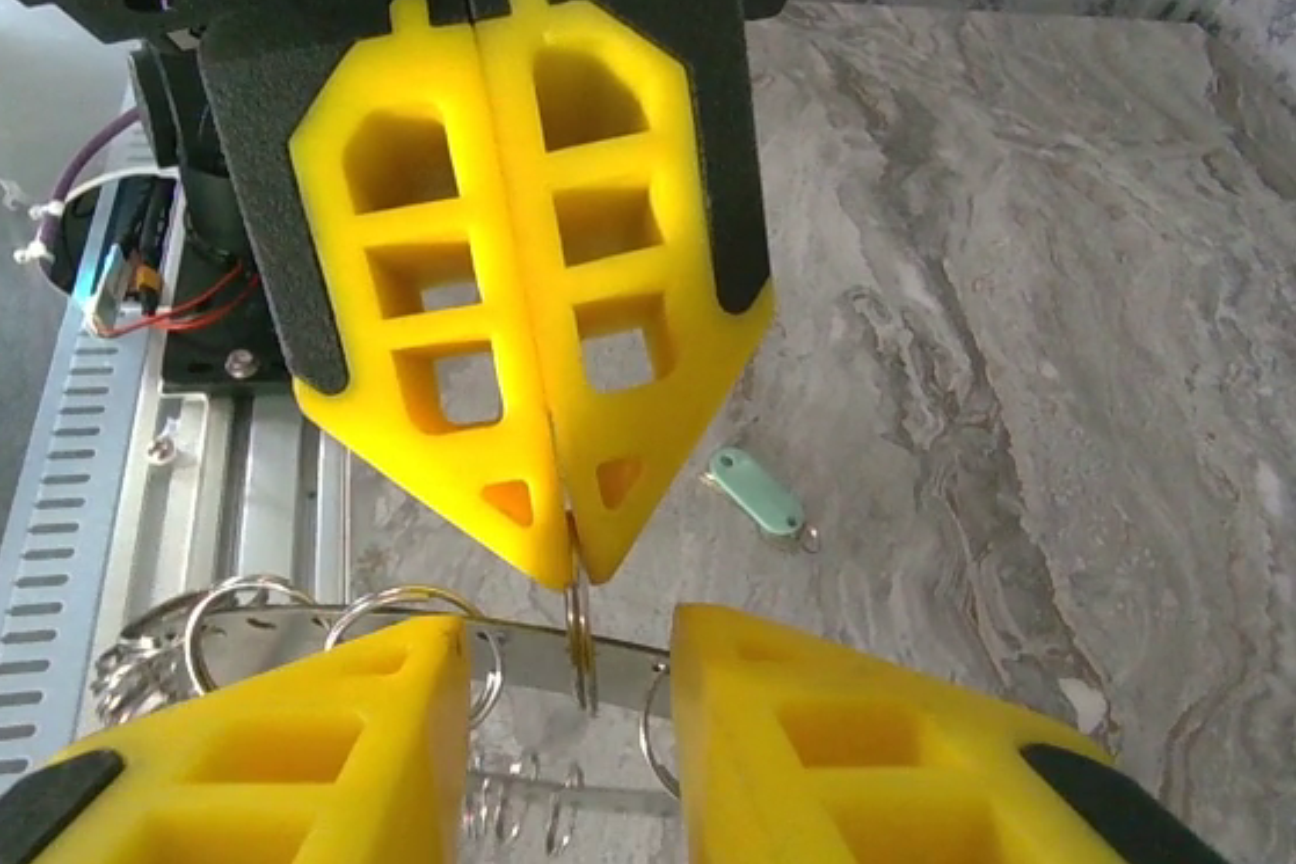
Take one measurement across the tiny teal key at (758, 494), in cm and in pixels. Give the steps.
Actual span ≈ 5.9 cm
Opposite edges: (713, 454), (817, 547)
Apparent span = √((817 − 713)² + (547 − 454)²) = 140 px
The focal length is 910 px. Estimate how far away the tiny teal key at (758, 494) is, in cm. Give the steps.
Depth = focal length × actual span ÷ apparent span = 910 × 5.9 ÷ 140 = 38.4 cm
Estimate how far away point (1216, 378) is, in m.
0.49
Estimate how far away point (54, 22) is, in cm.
55.8
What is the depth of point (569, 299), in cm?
9.2
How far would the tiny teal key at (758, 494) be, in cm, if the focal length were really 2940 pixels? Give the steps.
Depth = focal length × actual span ÷ apparent span = 2940 × 5.9 ÷ 140 = 123.9 cm
